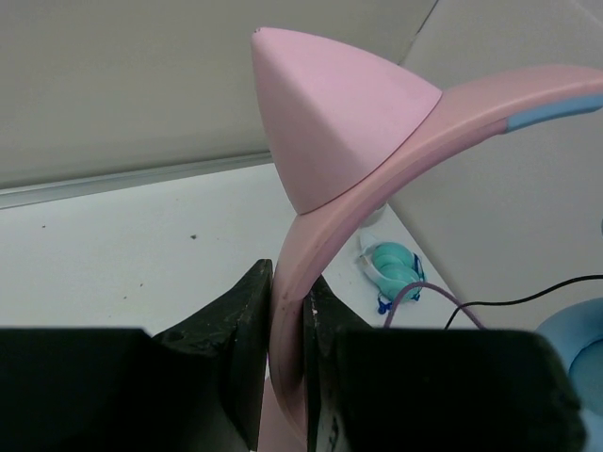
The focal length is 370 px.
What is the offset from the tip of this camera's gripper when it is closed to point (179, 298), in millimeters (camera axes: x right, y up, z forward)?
(-206, -103, 494)

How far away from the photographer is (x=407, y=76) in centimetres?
9.9

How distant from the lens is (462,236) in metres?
0.856

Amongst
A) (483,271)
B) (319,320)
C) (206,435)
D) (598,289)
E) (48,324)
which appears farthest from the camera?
(483,271)

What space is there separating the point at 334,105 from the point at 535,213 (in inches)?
30.08

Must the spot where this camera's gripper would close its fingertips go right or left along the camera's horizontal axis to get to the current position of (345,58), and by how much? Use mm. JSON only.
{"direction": "right", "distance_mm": 18}

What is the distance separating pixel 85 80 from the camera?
556mm

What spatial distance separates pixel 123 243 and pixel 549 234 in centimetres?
79.6

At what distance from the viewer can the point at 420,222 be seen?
94.6cm

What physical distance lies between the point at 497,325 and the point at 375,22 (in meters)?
0.706

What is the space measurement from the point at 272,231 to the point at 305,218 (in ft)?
2.289

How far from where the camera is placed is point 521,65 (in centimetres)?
67.4

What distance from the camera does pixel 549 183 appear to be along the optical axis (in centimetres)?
68.2

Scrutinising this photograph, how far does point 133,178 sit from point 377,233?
56.5 cm

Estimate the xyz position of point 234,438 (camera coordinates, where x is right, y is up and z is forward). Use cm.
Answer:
(-1.4, -4.5, 7.8)

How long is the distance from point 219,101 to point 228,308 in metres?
0.695

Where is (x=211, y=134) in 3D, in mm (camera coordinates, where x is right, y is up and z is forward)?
(-193, 204, 792)

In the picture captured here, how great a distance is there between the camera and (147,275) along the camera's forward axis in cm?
64.4

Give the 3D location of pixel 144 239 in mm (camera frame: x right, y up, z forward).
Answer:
(-289, -19, 680)

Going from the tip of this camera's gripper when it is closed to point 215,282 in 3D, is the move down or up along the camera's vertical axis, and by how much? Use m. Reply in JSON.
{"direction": "down", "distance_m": 0.081}

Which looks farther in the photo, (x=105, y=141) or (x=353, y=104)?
(x=105, y=141)

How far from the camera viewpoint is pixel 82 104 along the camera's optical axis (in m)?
0.587

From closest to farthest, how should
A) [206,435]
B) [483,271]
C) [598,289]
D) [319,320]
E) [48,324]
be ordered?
[206,435]
[319,320]
[48,324]
[598,289]
[483,271]

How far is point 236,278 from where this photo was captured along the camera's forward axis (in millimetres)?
707

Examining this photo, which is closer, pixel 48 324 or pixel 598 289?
pixel 48 324

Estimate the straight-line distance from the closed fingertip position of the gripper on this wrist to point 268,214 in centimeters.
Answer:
67.9

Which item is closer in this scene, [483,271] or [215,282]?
[215,282]
